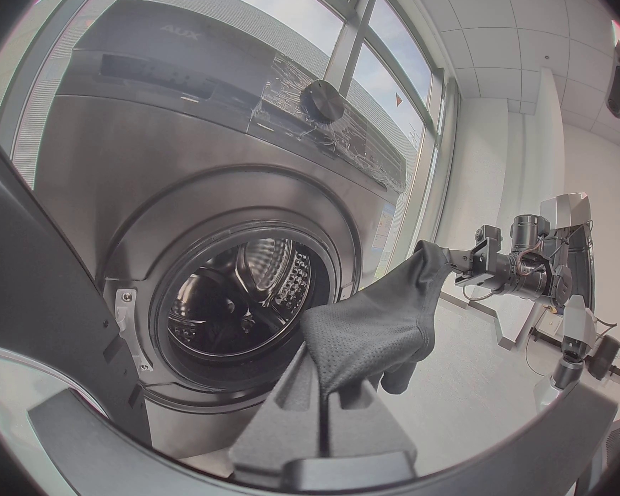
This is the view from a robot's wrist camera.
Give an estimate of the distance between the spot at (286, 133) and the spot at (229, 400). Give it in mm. Approx. 477mm.
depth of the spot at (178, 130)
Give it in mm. Approx. 130mm.
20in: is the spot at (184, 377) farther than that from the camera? No.
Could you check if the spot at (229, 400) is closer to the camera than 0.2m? No.
